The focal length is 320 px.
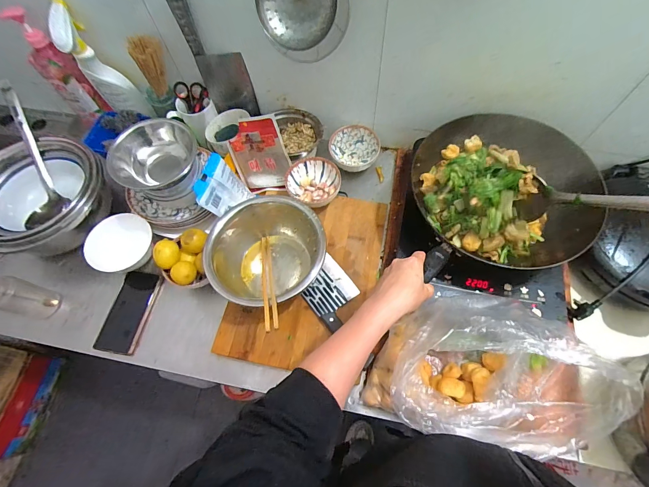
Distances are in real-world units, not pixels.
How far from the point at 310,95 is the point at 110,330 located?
2.127 ft

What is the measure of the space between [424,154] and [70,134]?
3.322 feet

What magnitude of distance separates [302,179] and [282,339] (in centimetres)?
34.4

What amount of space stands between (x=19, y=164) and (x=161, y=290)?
1.333ft

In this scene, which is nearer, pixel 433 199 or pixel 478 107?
pixel 433 199

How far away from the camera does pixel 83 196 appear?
0.653 meters

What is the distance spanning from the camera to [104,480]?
1.259 metres

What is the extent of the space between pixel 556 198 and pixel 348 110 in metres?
0.465

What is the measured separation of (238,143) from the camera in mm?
667

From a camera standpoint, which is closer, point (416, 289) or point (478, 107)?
point (416, 289)

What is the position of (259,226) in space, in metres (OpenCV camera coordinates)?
(-0.137, -0.035, 0.690)

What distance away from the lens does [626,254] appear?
569 millimetres

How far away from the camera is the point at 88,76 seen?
701 mm

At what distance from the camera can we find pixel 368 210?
27.26 inches

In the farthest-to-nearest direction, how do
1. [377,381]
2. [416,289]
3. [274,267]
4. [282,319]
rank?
[274,267]
[282,319]
[377,381]
[416,289]

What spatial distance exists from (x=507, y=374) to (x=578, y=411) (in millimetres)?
99

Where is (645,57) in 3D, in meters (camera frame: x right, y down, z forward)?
(0.522, -0.301, 0.506)

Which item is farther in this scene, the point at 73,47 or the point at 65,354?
the point at 65,354

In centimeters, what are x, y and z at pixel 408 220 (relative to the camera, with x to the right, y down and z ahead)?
(16.7, -4.3, 61.9)

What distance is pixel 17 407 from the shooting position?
3.833ft

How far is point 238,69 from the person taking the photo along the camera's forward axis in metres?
0.685

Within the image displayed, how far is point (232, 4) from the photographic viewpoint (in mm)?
596

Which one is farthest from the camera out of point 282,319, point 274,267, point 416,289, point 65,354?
point 65,354
